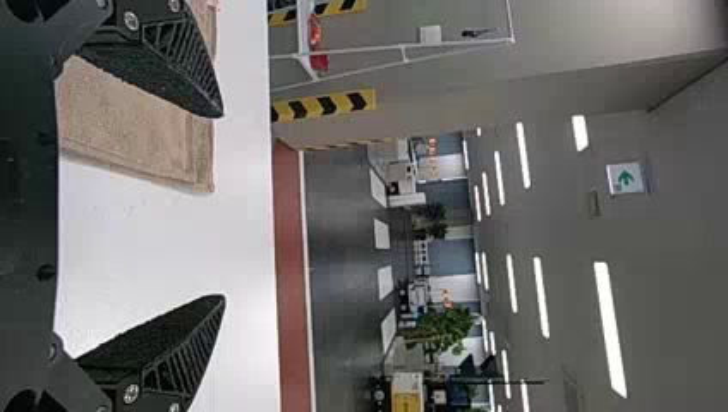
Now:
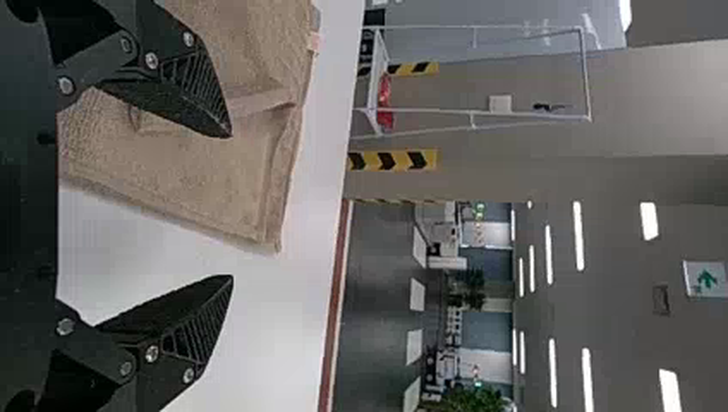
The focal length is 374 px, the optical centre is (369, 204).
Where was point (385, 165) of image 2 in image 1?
[327, 110]
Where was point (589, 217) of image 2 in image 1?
[531, 136]
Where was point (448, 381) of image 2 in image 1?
[421, 308]
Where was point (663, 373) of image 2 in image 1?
[597, 265]
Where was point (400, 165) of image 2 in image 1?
[342, 108]
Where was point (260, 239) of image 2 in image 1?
[191, 181]
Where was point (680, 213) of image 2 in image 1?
[605, 122]
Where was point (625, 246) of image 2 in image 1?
[563, 159]
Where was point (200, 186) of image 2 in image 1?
[126, 138]
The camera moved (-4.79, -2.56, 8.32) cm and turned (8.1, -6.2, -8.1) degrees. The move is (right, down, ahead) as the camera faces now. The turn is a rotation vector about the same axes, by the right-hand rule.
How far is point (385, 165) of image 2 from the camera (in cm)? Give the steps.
Same point in image 1: (327, 110)
Lens distortion: small
Corrected for the turn = (327, 110) rotated by (-8.1, 6.2, 8.1) degrees = (378, 163)
Shift in x = 378 − 385 = -7 px, too small to triangulate
Depth ≈ 229.8 cm
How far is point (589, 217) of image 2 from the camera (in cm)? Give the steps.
Same point in image 1: (531, 136)
Lens distortion: small
Corrected for the turn = (531, 136) rotated by (-8.1, 6.2, 8.1) degrees = (584, 215)
Shift in x = 584 − 589 = -5 px, too small to triangulate
Depth ≈ 547.9 cm
